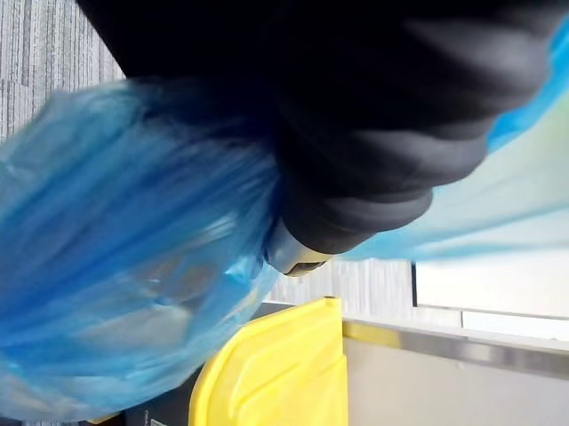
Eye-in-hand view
How far away from the viewer does the spot at pixel x=451, y=409 sit? Reply in plain English.
It's 441 mm away.
How much distance separates the camera from the spot at pixel x=64, y=132? Reply in plain English.
Looks like 72 mm.
Looking at this photo, is the spot at pixel x=74, y=178 or the spot at pixel x=412, y=391 farther from where the picture was taken? Reply in plain English.
That would be the spot at pixel x=412, y=391.
